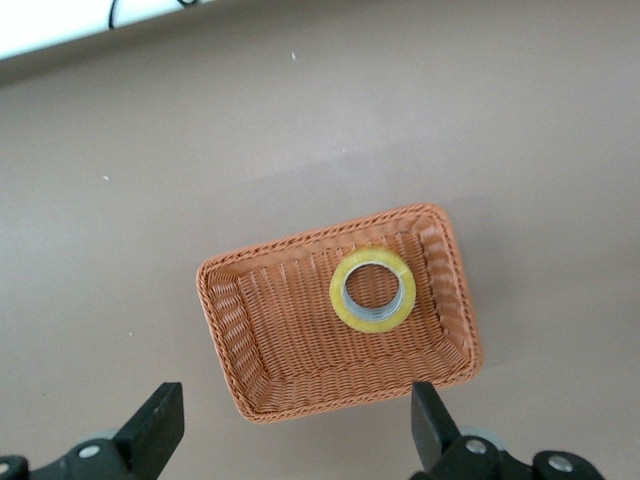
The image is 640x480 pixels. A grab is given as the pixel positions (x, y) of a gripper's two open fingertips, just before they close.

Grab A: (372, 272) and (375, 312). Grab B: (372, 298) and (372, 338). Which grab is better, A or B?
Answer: B

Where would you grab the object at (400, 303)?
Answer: [[323, 291], [353, 288]]

